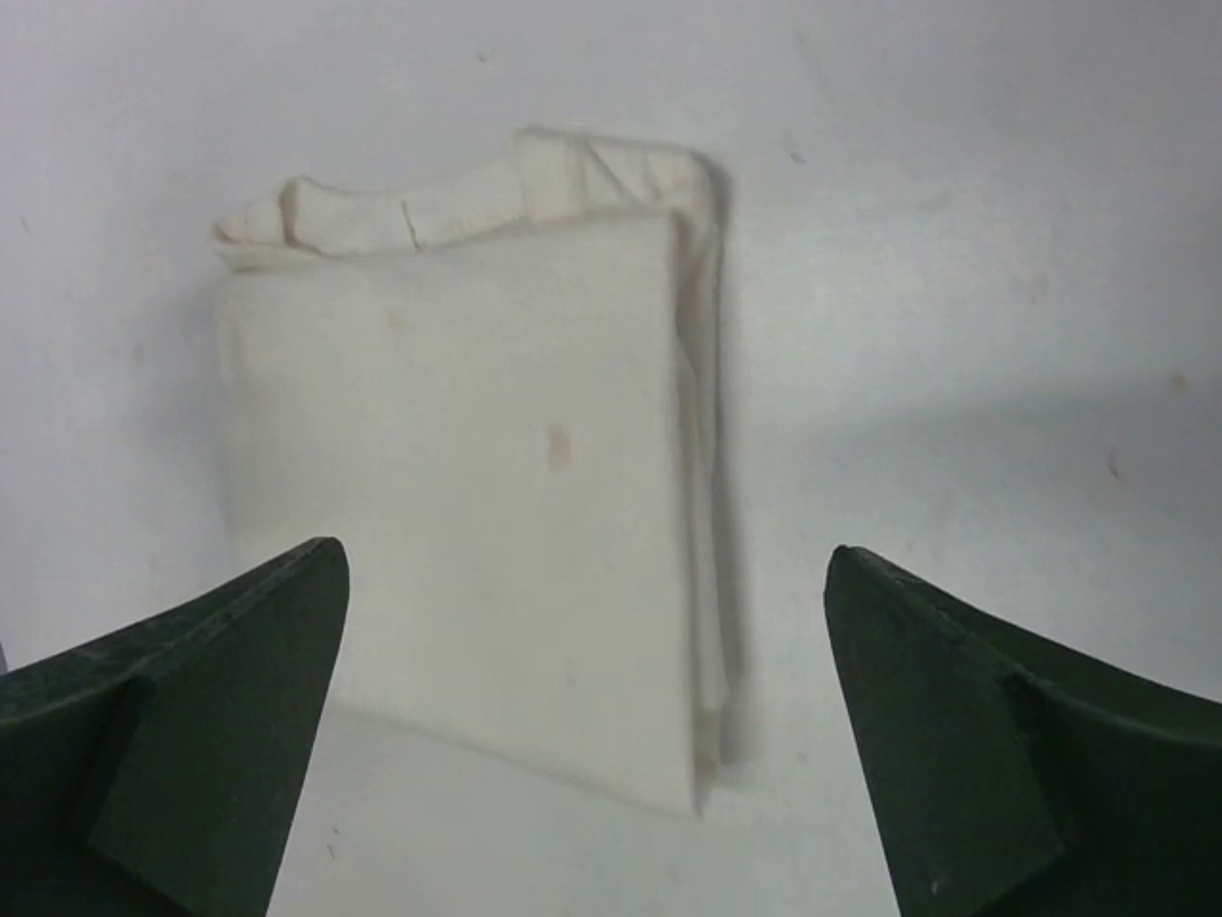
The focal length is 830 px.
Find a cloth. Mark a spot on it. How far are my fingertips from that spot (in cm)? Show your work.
Where the fingertips would meet: at (583, 559), depth ≈ 14.9 cm
Cloth: at (468, 352), depth ≈ 34.9 cm
Ahead = object depth − fingertip depth = 34.9 − 14.9 = 20.0 cm
Right of the fingertips ≈ -5.2 cm
Down from the fingertips ≈ -6.2 cm
Distance = √(ahead² + right² + down²) = √(20.0² + (-5.2)² + (-6.2)²) = 21.6 cm
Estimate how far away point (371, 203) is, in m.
0.36
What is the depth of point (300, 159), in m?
0.38
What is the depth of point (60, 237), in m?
0.48
